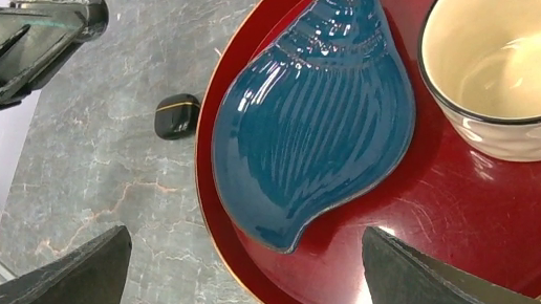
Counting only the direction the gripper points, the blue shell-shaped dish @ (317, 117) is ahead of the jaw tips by 14.9 centimetres.
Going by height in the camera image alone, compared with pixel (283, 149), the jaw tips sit lower.
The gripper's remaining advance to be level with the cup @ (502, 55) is 13.3 centimetres.
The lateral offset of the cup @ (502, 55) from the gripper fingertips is 15.5 centimetres to the right.
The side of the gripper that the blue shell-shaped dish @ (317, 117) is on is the right.
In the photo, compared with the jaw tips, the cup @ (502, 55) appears higher.
